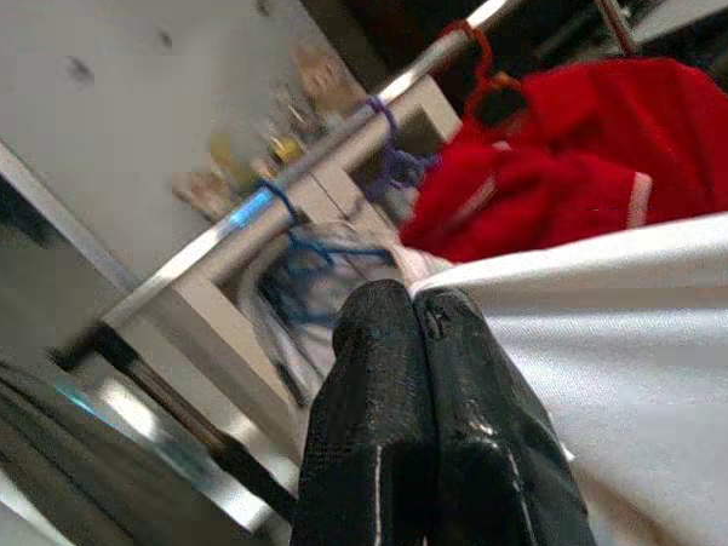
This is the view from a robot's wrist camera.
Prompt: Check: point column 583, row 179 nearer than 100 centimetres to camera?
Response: yep

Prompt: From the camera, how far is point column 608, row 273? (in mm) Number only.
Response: 82

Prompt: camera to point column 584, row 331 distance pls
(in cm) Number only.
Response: 8.9

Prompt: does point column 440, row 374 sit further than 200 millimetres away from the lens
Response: nope

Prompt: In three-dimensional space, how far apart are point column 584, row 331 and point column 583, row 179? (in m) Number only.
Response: 0.443

